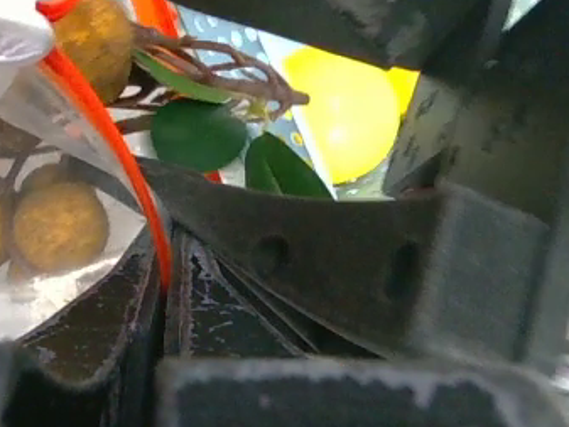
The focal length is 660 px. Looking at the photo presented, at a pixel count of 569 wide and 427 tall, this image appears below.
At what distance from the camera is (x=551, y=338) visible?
79 mm

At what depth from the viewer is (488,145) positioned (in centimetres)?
11.0

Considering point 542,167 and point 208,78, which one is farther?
point 208,78

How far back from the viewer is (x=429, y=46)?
16.0 cm

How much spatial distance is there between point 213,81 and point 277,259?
7.6cm

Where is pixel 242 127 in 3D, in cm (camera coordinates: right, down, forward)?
(-1.2, -2.4, 18.5)

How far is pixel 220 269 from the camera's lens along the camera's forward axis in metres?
0.125

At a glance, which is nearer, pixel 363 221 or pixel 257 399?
pixel 257 399

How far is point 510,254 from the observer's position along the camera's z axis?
8.1 cm

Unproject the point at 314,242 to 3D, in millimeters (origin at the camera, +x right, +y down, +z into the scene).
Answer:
(4, 4, 106)

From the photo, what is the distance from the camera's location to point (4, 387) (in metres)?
0.036

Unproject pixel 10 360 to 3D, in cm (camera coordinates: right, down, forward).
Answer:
(-1.5, 0.8, 3.6)

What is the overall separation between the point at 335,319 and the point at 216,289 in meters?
0.020

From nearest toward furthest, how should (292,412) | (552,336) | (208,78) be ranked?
(292,412) → (552,336) → (208,78)

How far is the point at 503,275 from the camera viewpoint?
81 mm

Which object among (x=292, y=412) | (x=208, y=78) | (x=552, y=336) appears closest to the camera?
(x=292, y=412)

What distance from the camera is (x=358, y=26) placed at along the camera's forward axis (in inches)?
6.44

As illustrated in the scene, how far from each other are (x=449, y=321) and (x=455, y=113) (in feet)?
0.207

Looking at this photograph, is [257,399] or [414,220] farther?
[414,220]

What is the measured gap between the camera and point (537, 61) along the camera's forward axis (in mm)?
103

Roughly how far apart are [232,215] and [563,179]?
0.204 ft

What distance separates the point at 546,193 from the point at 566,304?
1.4 centimetres

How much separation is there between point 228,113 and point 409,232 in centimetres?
10.3
